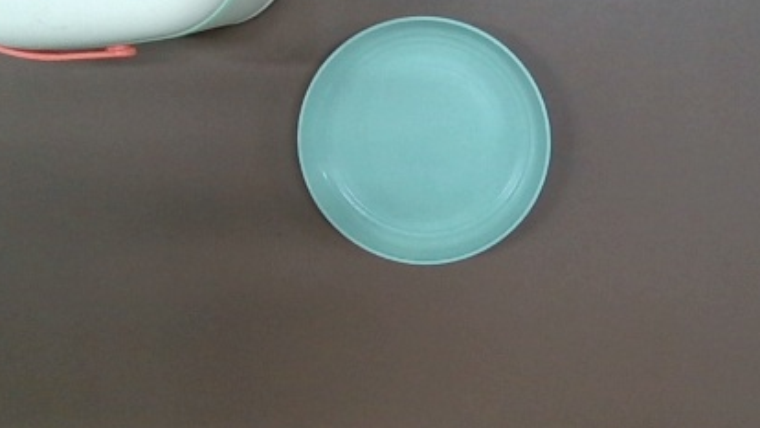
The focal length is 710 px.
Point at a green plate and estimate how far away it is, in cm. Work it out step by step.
Location: (426, 140)
Edges: (334, 50), (513, 230)
Span in pixels = sqrt((513 - 334)^2 + (230 - 50)^2) = 254 px
True span ≈ 20.0 cm
Depth = focal length * true span / span in pixels = 710 * 20.0 / 254 = 55.9 cm
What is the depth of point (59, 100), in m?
0.573
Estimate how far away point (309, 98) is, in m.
0.549
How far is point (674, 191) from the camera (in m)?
0.584
